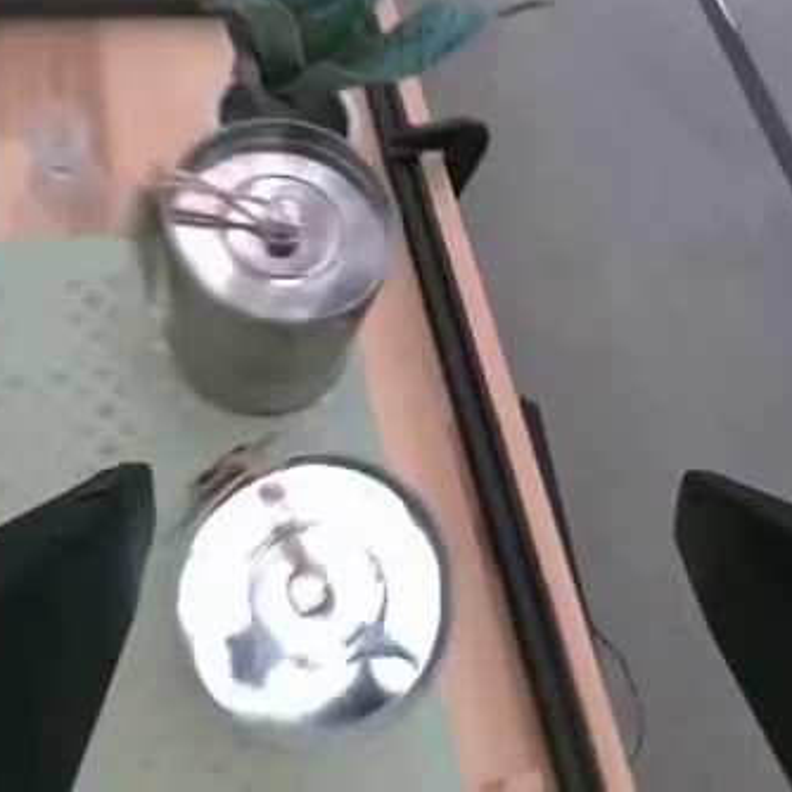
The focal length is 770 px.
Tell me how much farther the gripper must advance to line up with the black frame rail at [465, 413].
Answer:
0.353 m
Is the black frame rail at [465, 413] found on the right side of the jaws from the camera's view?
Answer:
Yes
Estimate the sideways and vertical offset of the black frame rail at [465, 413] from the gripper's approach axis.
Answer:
0.063 m to the right, then 0.142 m down
